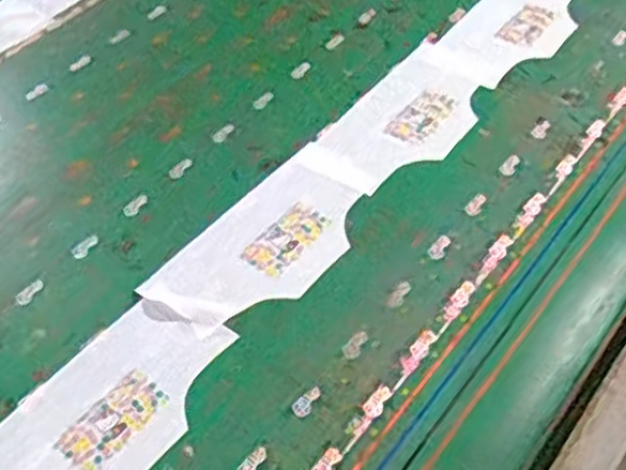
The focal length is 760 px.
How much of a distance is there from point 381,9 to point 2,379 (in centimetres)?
70.9

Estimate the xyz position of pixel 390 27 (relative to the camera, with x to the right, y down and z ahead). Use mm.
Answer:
(105, -284, 1054)

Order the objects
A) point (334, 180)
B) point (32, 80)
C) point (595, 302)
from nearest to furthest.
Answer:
point (595, 302), point (334, 180), point (32, 80)

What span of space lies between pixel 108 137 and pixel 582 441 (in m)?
0.611

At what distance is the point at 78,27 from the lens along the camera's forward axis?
41.80 inches

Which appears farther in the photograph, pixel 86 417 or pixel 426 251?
pixel 426 251

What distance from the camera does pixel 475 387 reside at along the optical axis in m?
0.699

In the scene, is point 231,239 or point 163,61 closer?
point 231,239

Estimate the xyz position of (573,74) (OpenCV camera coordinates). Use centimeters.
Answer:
(33.0, -20.4, 99.7)

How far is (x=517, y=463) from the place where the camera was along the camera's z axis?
0.664 m

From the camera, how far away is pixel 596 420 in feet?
2.279

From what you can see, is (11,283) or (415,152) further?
(415,152)

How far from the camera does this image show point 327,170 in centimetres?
87.9

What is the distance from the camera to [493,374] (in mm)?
711

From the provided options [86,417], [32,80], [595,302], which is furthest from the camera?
[32,80]

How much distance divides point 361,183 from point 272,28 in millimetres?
306

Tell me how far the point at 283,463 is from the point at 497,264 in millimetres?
303

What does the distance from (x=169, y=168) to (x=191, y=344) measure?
0.786 ft

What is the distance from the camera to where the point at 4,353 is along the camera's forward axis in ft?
2.361

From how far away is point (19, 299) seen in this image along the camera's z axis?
76.0cm

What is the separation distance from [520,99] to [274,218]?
35.4 centimetres

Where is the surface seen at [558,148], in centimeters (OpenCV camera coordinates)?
(28.3, -10.0, 90.5)

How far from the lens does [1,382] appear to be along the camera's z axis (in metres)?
0.699
